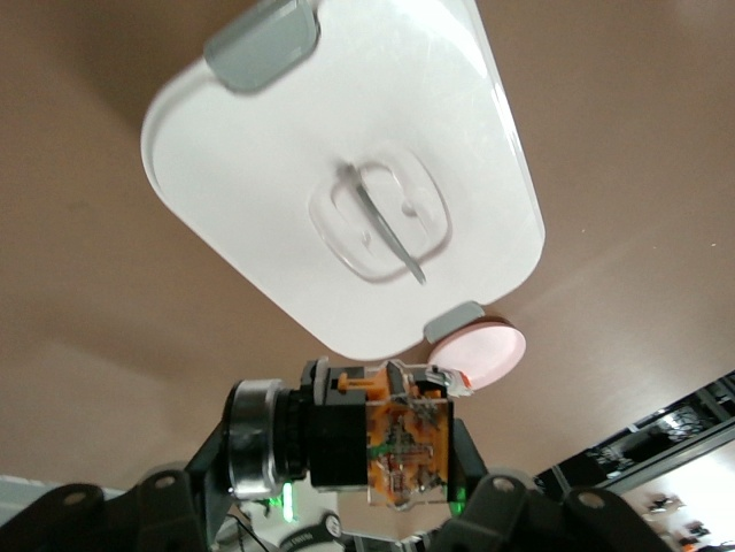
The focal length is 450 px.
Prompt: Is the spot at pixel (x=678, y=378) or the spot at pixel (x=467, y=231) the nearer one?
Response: The spot at pixel (x=467, y=231)

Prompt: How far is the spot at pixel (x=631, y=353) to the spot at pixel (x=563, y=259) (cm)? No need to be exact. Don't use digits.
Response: Forty-one centimetres

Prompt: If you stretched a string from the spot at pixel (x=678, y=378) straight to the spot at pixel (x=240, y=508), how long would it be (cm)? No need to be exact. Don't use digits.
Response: One hundred eight centimetres

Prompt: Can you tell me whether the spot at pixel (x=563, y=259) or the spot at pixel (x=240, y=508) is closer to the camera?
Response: The spot at pixel (x=563, y=259)

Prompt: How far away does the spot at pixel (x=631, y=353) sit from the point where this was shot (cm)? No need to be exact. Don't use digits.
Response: Ninety-four centimetres

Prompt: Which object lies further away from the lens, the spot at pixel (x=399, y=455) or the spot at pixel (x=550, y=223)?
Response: The spot at pixel (x=550, y=223)

